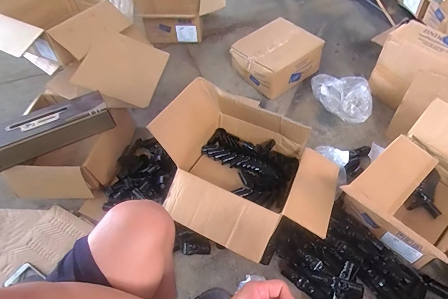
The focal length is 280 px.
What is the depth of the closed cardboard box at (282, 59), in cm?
124.0
